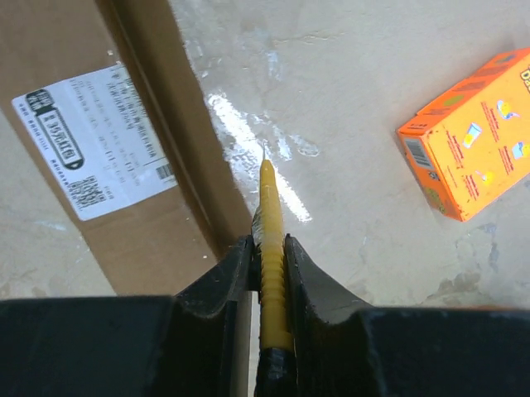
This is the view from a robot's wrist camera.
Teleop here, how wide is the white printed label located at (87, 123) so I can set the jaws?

63 millimetres.

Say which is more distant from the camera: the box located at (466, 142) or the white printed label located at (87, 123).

The box.

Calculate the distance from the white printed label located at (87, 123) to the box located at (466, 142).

295 millimetres.

